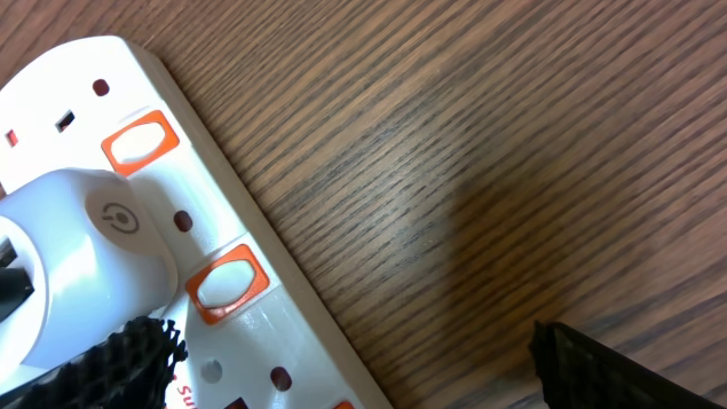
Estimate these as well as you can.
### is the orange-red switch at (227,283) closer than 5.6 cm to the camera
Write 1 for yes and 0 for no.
0

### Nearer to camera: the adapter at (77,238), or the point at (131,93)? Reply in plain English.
the adapter at (77,238)

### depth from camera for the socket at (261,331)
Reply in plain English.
The depth is 10.7 cm.

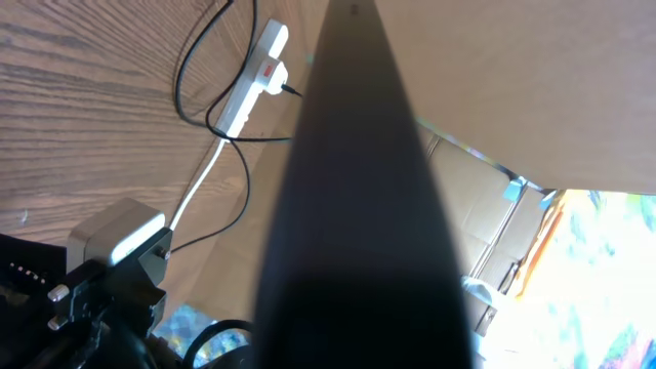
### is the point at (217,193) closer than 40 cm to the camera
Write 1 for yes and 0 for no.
0

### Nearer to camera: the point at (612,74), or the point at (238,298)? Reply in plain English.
the point at (612,74)

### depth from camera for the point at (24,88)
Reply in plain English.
The depth is 20.0 cm.

